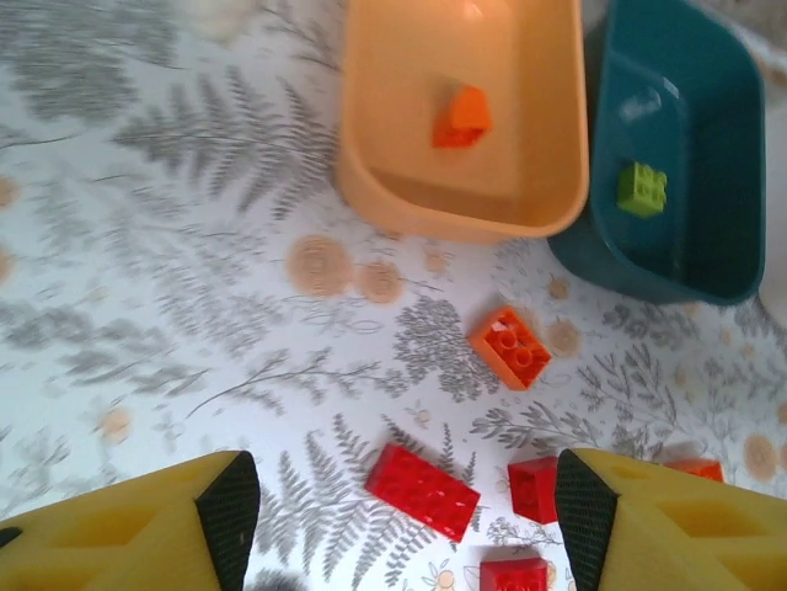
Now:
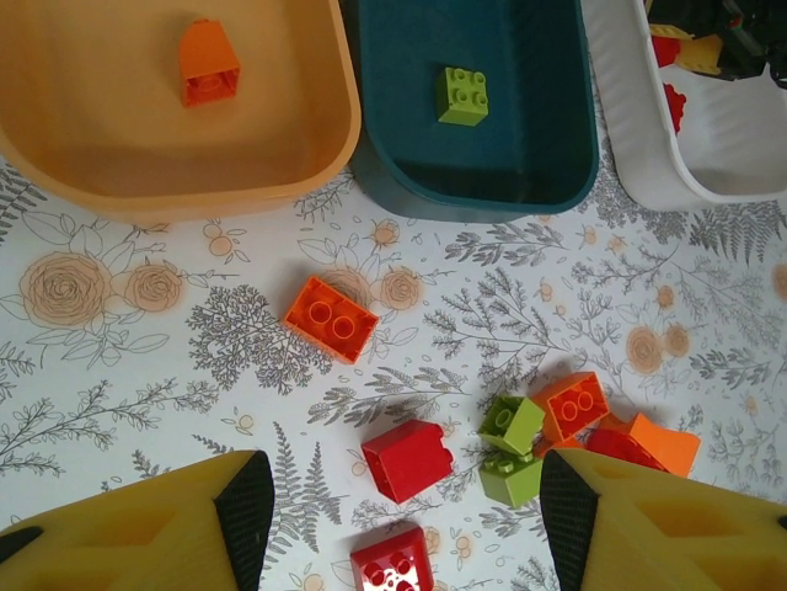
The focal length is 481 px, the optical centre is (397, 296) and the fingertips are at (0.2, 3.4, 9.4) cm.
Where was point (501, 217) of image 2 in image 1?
[658, 296]
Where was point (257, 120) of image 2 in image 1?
[481, 170]
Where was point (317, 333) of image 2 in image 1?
[503, 356]
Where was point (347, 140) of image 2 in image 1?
[574, 200]
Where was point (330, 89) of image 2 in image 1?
[558, 159]
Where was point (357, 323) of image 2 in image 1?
[532, 357]
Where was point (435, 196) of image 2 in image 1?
[624, 259]
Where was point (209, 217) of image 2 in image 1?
[431, 237]
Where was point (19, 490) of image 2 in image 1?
[250, 417]
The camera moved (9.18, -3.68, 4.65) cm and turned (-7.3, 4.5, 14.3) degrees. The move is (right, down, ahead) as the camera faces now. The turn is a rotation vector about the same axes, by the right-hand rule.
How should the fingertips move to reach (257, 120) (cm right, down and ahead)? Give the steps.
Same point in image 1: (481, 170)
Lens distortion: small
Corrected for the turn = (481, 170) rotated by (7.3, -4.5, -14.3) degrees = (403, 91)
Shift in x = 403 - 257 = 146 px
Pixels from centre = 403 - 397 = 6 px
Depth = (focal length · move right - pixels from centre · move ahead) / shift = (481 · 9.18 - 6 · 4.65) / 146 = (4415.58 - 27.9) / 146 = 4387.68 / 146 = 30.1 cm
Right of the camera = (x - centre x) · depth / focal length = (257 - 397) · 30.1 / 481 = -8.8 cm
Down from the camera = (y - centre y) · depth / focal length = (120 - 296) · 30.1 / 481 = -11.0 cm
Offset = (right, down, depth) - fingertips = (-8.8, -11.0, 30.1) - (0.2, 3.4, 9.4) = (-9.0, -14.4, 20.7) cm
Between the fingers? no
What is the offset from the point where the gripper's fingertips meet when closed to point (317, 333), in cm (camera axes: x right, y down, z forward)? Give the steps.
Same point in image 1: (503, 356)
Lens distortion: small
Corrected for the turn = (503, 356) rotated by (7.3, -4.5, -14.3) degrees = (468, 272)
Shift in x = 468 - 317 = 151 px
Pixels from centre = 468 - 397 = 71 px
Depth = (focal length · move right - pixels from centre · move ahead) / shift = (481 · 9.18 - 71 · 4.65) / 151 = (4415.58 - 330.15) / 151 = 4085.43 / 151 = 27.1 cm
Right of the camera = (x - centre x) · depth / focal length = (317 - 397) · 27.1 / 481 = -4.5 cm
Down from the camera = (y - centre y) · depth / focal length = (333 - 296) · 27.1 / 481 = 2.1 cm
Offset = (right, down, depth) - fingertips = (-4.5, 2.1, 27.1) - (0.2, 3.4, 9.4) = (-4.7, -1.3, 17.7) cm
Between the fingers? no
